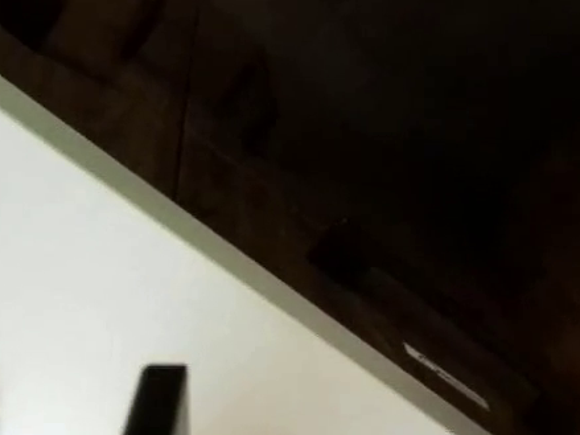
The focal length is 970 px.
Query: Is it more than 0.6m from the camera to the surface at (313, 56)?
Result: yes
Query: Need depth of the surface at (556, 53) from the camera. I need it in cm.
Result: 127.5cm
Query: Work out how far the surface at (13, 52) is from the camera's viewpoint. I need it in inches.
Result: 19.8in
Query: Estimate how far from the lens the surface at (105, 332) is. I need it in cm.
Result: 45.6cm
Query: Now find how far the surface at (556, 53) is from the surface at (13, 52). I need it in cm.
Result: 91.9cm
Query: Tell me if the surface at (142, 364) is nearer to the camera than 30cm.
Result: no
